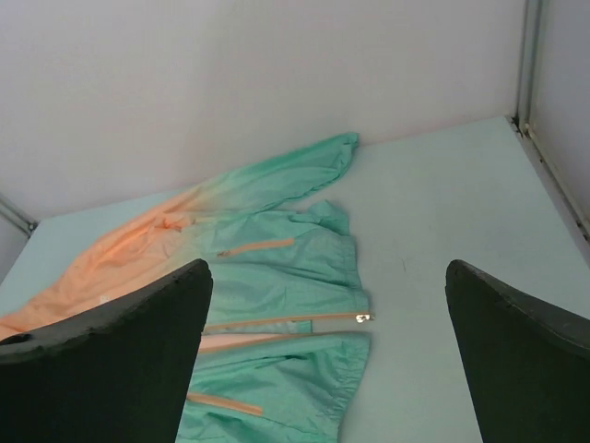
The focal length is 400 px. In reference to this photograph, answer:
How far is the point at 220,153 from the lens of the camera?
2.862 ft

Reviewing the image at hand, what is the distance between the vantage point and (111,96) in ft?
2.563

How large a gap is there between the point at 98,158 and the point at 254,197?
1.207 feet

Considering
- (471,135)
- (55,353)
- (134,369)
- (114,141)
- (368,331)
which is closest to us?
(55,353)

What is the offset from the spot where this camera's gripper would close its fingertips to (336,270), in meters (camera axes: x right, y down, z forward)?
(0.052, 0.058, 0.459)

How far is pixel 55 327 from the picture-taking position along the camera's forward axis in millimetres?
89

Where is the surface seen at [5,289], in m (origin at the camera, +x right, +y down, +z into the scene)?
(-0.605, 0.142, 0.880)

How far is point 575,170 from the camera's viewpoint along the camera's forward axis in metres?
0.590

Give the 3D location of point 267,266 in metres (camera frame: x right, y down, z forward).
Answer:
(-0.043, 0.072, 0.648)

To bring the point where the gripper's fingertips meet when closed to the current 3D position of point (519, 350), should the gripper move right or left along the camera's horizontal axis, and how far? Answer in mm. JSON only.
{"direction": "right", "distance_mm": 39}

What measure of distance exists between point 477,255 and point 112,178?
0.793 m

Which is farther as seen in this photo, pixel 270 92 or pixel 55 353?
pixel 270 92

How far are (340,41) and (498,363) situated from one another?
67.8 centimetres

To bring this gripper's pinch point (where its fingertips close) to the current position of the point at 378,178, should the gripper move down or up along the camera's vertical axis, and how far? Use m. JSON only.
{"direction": "up", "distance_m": 0.099}

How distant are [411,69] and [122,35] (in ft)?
1.662

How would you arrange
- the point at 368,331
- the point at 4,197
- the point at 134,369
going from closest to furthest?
the point at 134,369 → the point at 368,331 → the point at 4,197

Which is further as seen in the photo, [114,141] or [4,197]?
[4,197]

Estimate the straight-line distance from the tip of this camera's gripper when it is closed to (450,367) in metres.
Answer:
0.414

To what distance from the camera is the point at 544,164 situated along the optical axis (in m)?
0.667

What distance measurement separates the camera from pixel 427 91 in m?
0.741

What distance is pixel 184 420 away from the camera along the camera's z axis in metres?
0.546

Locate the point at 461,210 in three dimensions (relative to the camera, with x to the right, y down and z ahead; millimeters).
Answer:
(273, -17, 629)

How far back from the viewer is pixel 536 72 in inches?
26.05

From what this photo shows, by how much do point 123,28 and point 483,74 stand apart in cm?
63.8

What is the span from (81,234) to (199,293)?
2.956 feet

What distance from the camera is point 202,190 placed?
33.78 inches
